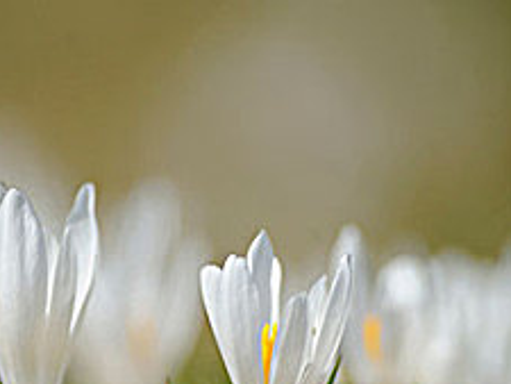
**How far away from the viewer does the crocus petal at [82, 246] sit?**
approximately 45.7 cm

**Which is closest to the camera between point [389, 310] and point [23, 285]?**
point [23, 285]

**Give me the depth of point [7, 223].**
approximately 44.5 cm

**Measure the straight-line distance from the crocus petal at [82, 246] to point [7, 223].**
approximately 2.0 cm

